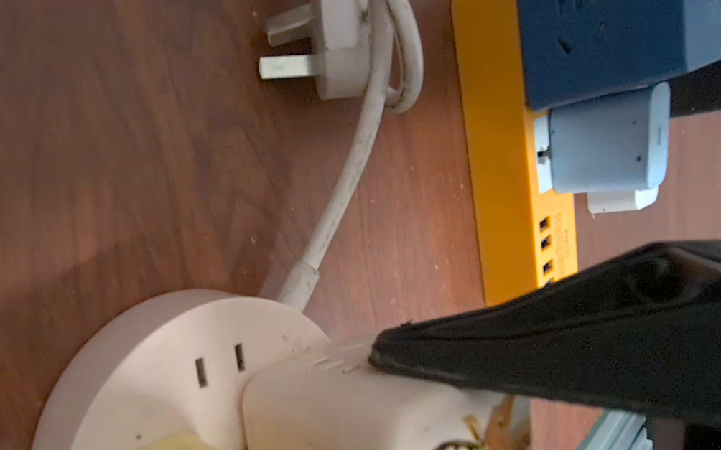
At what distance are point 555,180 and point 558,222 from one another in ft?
0.075

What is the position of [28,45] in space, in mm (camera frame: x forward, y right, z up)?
(118, -83, 42)

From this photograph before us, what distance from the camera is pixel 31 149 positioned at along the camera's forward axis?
0.117 metres

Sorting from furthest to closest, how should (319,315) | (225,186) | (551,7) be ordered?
1. (551,7)
2. (319,315)
3. (225,186)

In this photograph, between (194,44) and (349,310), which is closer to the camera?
(194,44)

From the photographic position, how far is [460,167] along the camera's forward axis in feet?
0.845

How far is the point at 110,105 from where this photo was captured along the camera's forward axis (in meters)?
0.132

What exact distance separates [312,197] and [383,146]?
0.046 m

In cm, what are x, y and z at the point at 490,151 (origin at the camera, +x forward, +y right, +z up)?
(25.5, 6.1, 3.1)

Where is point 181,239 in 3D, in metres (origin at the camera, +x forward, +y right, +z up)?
(0.145, -0.056, -0.004)

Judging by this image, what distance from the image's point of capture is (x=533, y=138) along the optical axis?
0.248 meters

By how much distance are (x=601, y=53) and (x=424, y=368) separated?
0.159 m

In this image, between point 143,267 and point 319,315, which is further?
point 319,315

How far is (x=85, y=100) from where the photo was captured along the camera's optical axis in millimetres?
127

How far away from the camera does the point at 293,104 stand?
0.178 metres

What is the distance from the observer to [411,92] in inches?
7.18

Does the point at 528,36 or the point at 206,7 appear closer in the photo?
the point at 206,7

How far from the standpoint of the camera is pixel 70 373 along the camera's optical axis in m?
0.114

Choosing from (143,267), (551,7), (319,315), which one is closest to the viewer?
(143,267)

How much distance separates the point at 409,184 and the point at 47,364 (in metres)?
0.162

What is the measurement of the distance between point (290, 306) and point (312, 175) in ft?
0.170

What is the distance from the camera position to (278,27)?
16.9 centimetres

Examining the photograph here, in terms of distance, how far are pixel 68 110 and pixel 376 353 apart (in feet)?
0.329
